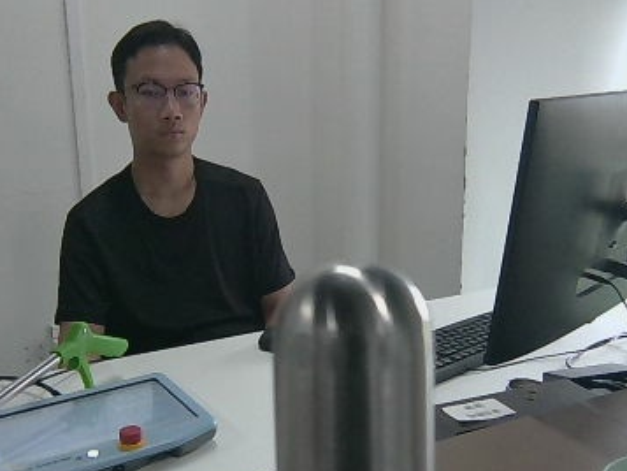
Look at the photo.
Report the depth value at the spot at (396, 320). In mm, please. 104 mm
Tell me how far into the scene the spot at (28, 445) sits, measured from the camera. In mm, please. 1039 mm
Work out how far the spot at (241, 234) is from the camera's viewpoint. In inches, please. 68.1 in
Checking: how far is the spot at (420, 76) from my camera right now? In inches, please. 96.7 in
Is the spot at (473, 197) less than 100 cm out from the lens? No
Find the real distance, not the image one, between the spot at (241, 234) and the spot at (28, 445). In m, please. 0.773 m
